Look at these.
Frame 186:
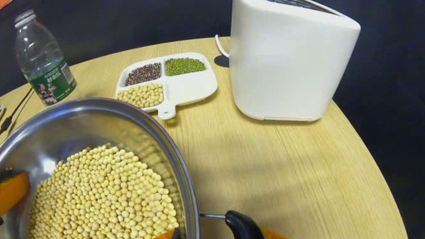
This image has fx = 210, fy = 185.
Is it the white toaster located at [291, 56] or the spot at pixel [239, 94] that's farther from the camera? The spot at pixel [239, 94].
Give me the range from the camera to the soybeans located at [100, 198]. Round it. 6 in.
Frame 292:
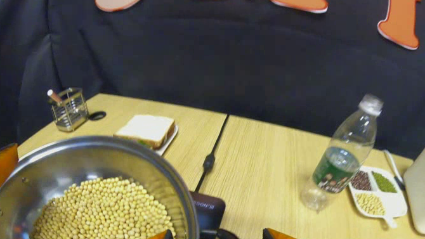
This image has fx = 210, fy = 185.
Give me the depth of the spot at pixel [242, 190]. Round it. 14 in.
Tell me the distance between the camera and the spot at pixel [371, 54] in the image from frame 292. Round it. 17 in.
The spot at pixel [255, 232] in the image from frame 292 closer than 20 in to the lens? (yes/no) Yes.
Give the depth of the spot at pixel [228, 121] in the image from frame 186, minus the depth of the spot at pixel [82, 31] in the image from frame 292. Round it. -16 in.
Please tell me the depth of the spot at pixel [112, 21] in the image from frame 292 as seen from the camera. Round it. 25 in.
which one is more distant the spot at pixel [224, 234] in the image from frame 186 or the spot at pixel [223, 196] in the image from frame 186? The spot at pixel [223, 196] in the image from frame 186.
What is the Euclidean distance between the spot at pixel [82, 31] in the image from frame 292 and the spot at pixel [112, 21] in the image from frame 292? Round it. 5 in.
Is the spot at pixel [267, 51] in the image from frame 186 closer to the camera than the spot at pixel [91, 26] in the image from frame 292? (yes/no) Yes.
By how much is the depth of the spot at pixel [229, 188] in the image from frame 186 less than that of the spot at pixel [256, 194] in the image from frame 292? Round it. 7 in.
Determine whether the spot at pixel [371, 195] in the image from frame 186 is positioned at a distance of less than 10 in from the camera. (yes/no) Yes.
